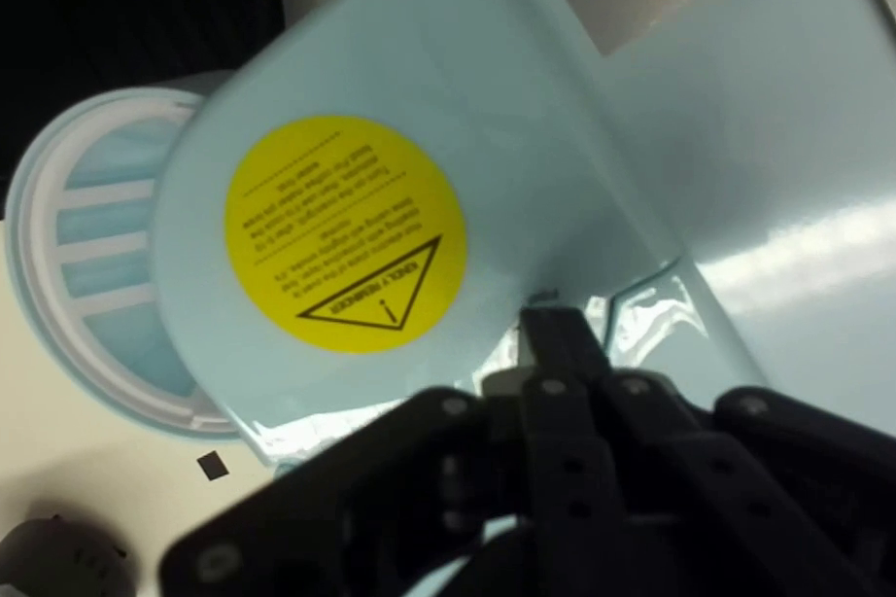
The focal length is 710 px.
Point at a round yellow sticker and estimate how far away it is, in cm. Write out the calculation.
Location: (341, 213)
Endpoints: (225, 234), (465, 234)
Size in the image = 465 − 225 = 240 px
Actual size ≈ 6.4 cm
Depth = focal length × actual size / size in the image = 710 × 6.4 / 240 = 18.9 cm
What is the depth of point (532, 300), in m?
0.18
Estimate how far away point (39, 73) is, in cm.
40.8
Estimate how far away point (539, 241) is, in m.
0.17
